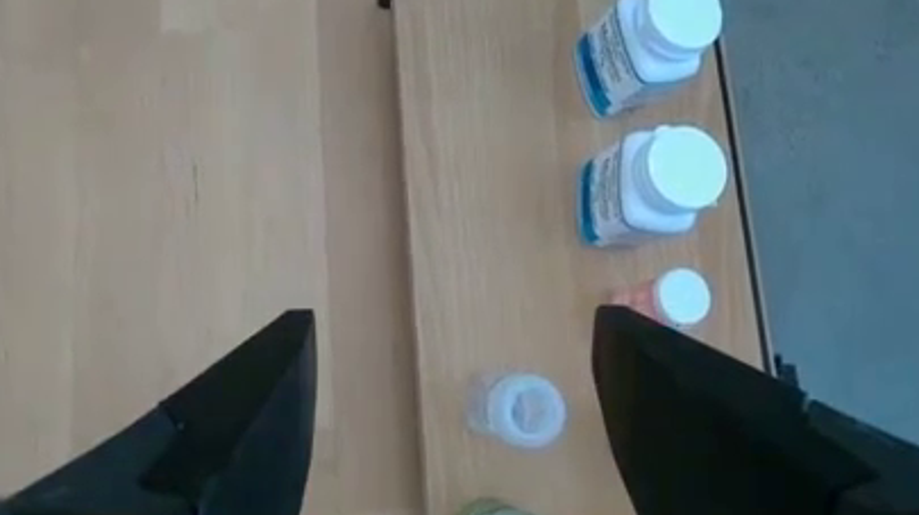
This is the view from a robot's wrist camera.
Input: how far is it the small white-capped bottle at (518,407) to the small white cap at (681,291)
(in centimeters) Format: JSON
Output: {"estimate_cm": 9.7}
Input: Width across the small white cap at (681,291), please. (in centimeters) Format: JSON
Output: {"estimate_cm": 2.7}
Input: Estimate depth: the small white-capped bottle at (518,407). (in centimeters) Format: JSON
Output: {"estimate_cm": 33.2}
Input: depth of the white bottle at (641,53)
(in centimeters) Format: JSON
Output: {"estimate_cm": 36.2}
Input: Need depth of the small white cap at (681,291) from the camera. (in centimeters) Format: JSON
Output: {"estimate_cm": 34.6}
